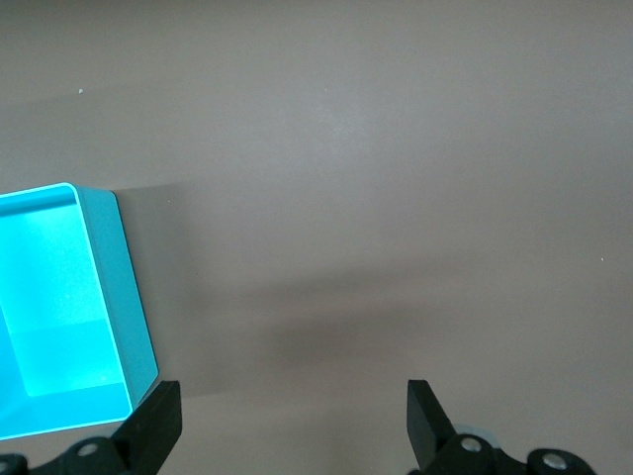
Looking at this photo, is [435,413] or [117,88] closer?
[435,413]

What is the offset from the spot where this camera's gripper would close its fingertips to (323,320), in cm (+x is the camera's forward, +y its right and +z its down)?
(42.5, 1.7, 5.8)

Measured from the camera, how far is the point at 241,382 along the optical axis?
609mm

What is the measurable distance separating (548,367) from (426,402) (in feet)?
1.902

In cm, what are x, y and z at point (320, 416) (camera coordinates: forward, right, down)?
(61.3, 0.2, 28.0)

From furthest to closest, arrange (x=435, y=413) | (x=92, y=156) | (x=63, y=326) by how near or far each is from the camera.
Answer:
(x=63, y=326) > (x=92, y=156) > (x=435, y=413)

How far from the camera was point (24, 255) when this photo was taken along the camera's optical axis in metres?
0.585

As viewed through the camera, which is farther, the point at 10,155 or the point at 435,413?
the point at 10,155

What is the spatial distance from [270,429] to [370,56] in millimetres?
589

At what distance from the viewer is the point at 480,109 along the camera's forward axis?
0.536 meters

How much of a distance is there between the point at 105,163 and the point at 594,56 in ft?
2.326

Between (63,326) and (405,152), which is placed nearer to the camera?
(405,152)

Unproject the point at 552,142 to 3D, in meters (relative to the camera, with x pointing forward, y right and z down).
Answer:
(0.540, 0.331, -0.142)

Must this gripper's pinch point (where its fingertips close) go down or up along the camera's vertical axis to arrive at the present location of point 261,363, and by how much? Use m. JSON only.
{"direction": "down", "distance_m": 0.130}

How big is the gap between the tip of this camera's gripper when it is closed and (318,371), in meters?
0.460

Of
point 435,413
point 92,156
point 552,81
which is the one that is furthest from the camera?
point 92,156

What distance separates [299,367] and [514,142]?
0.462m

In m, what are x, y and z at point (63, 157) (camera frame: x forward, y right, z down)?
(0.563, -0.379, -0.124)

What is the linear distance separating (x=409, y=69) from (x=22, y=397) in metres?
0.781

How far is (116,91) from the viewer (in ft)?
1.793

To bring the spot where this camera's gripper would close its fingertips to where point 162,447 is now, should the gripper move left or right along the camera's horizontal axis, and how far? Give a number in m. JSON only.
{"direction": "left", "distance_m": 0.045}

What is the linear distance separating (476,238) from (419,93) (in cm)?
22.5

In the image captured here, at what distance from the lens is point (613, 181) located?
0.545m

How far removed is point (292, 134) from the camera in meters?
0.549

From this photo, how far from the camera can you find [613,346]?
0.582m

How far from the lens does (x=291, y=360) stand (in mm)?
601

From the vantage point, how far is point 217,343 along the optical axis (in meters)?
0.600
